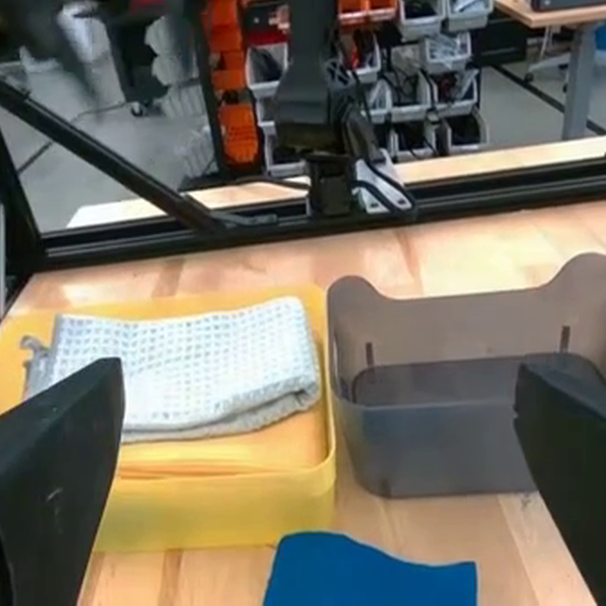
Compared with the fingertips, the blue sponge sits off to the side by 2.1 cm right.
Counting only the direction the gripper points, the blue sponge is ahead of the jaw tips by 13.1 cm.
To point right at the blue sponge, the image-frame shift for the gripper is down.
